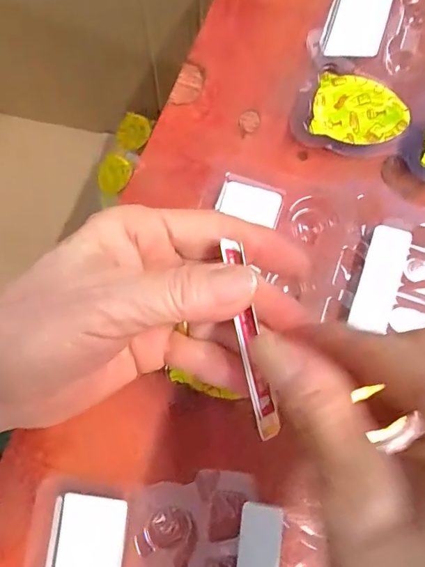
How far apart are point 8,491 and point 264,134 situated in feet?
0.764

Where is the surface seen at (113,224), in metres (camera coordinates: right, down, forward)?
(-0.037, -0.022, 0.167)

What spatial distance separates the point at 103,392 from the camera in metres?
0.179

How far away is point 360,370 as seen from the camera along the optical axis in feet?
0.440

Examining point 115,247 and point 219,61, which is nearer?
point 115,247

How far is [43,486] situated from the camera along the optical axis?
223mm

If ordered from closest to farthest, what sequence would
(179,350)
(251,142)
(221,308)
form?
(221,308), (179,350), (251,142)

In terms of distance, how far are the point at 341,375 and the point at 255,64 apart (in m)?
0.210

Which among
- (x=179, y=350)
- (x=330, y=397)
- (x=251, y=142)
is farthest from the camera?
(x=251, y=142)

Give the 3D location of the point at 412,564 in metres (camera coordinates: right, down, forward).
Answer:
(0.042, 0.060, 0.096)

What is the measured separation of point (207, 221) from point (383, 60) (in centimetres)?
17.1

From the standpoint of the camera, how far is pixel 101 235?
0.539 ft

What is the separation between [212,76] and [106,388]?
0.193m

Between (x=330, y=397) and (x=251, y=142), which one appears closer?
(x=330, y=397)

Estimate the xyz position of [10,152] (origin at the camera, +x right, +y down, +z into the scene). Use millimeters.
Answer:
(-341, -220, 762)

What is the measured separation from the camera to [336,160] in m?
0.260

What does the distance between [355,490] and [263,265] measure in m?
0.093

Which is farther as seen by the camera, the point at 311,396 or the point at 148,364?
the point at 148,364

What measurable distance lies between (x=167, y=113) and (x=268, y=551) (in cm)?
23.6

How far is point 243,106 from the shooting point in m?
0.267

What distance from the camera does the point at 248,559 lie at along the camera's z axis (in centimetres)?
20.6

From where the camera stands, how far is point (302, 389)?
5.33 inches

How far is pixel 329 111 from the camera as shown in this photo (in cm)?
24.8
